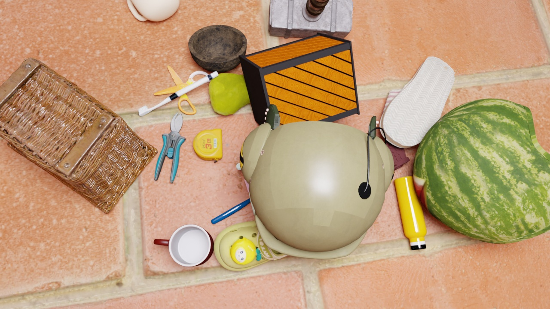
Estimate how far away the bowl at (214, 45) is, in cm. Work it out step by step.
Edge pixels: (188, 45), (246, 45)
Real size across the view ~ 12.4 cm
Size in pixels = 246 - 188 = 58 px
Focal length ~ 390 px
Depth = focal length * real size / size in pixels = 390 * 12.4 / 58 = 83.4 cm
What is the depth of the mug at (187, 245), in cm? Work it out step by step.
Edge pixels: (153, 243), (213, 243)
Real size across the view ~ 11.0 cm
Size in pixels = 213 - 153 = 60 px
Depth = focal length * real size / size in pixels = 390 * 11.0 / 60 = 71.5 cm
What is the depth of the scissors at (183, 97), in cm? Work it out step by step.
Edge pixels: (199, 70), (186, 114)
Real size across the view ~ 9.9 cm
Size in pixels = sqrt((199 - 186)**2 + (114 - 70)**2) = 46 px
Depth = focal length * real size / size in pixels = 390 * 9.9 / 46 = 83.9 cm
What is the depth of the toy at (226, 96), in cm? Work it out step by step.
Edge pixels: (227, 72), (227, 115)
Real size across the view ~ 9.0 cm
Size in pixels = 115 - 72 = 43 px
Depth = focal length * real size / size in pixels = 390 * 9.0 / 43 = 81.6 cm
